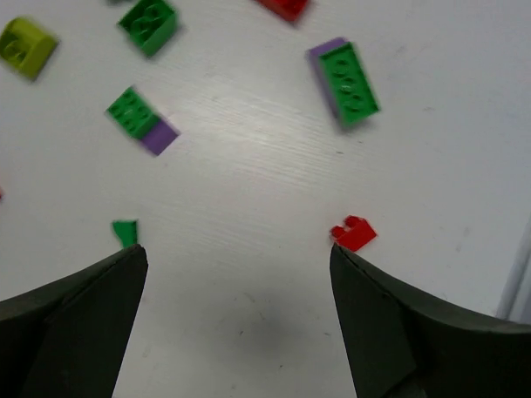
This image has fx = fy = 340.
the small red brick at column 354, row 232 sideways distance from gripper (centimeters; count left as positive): -9.3
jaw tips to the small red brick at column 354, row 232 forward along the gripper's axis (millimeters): 92
